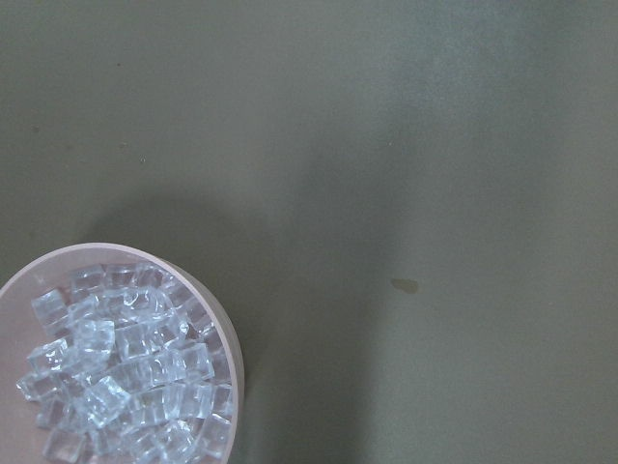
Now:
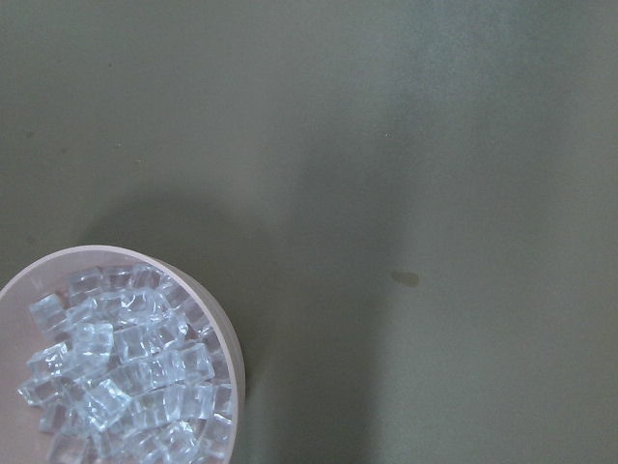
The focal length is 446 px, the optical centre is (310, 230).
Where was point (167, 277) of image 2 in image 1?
[170, 277]
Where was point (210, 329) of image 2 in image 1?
[211, 329]
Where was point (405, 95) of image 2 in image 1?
[409, 105]
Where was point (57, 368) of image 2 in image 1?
[57, 364]
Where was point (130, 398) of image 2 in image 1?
[130, 396]
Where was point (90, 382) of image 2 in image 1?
[89, 378]
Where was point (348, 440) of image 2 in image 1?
[343, 443]
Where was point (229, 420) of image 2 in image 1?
[226, 421]
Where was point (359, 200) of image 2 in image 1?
[361, 207]
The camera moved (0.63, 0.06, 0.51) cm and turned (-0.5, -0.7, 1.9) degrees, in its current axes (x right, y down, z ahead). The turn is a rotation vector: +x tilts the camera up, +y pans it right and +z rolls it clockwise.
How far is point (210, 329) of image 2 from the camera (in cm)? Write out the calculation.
In image 1: (211, 329)
Lens distortion: small
With the camera's turn undone = (211, 329) rotated by (0.5, 0.7, -1.9) degrees = (220, 328)
Parallax in x = 220 - 210 = 10 px
Pixels from centre = 220 - 310 = -90 px
Depth = (focal length * move right - pixels from centre * move ahead) / parallax = (446 * 0.63 - (-90) * 0.51) / 10 = (280.98 - (-45.9)) / 10 = 326.88 / 10 = 32.7 cm
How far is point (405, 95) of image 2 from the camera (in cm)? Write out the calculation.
In image 1: (409, 105)
Lens distortion: small
With the camera's turn undone = (409, 105) rotated by (0.5, 0.7, -1.9) degrees = (411, 97)
Parallax in x = 411 - 405 = 6 px, too small to triangulate
Estimated depth ~ 35.9 cm
